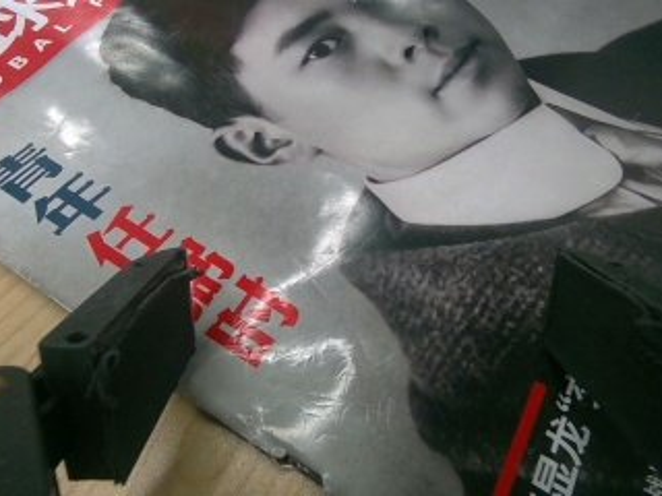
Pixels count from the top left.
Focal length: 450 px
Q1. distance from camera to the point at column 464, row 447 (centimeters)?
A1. Approximately 9.0 cm.

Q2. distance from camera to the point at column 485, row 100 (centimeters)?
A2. Approximately 13.7 cm.

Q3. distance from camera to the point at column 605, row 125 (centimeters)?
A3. Approximately 13.3 cm.

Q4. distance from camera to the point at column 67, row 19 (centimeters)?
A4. Approximately 15.4 cm.

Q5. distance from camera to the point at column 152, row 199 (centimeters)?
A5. Approximately 11.8 cm.

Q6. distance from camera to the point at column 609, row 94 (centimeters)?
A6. Approximately 13.9 cm.

